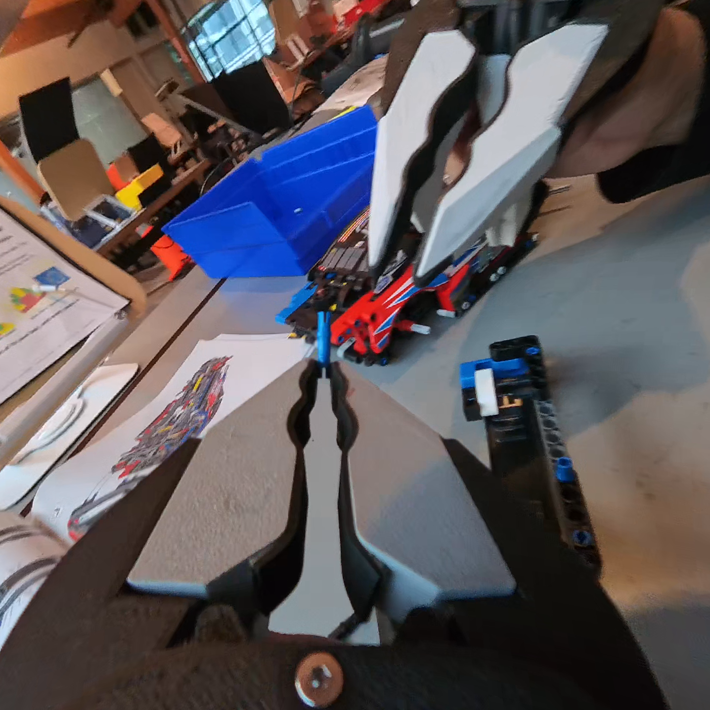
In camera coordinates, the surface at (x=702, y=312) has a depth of 21.8 centimetres.
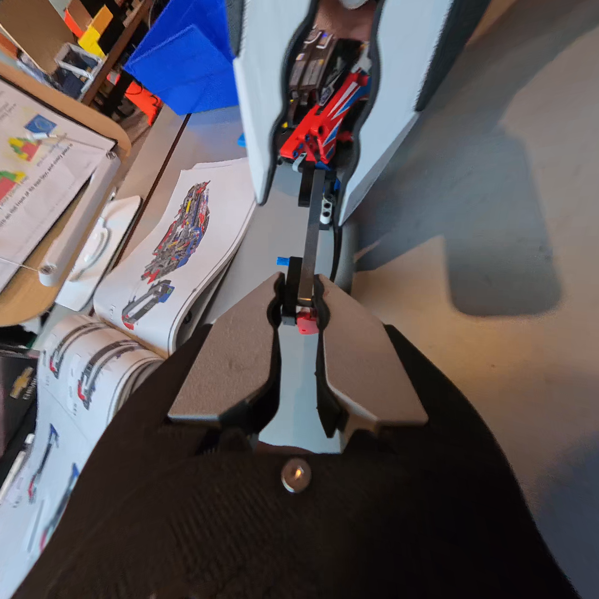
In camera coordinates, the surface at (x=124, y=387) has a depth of 19.8 centimetres.
